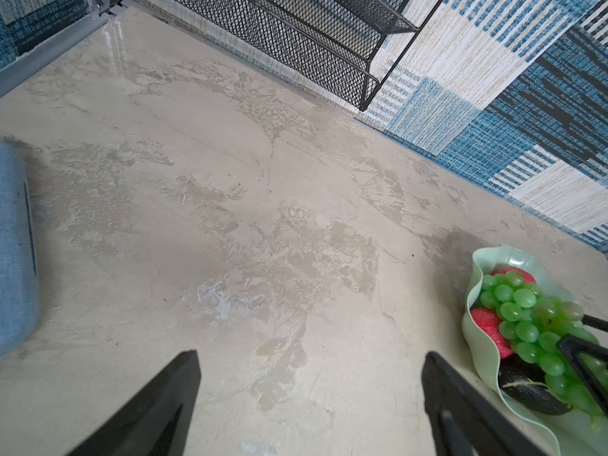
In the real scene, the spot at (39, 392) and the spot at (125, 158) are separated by 19.5 cm, point to point.
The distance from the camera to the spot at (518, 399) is 30.1 cm.
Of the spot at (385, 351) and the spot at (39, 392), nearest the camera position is the spot at (39, 392).
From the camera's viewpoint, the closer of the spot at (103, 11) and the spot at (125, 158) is the spot at (125, 158).
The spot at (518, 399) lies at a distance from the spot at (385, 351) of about 17.0 cm.
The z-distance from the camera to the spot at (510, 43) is 38.2 cm.
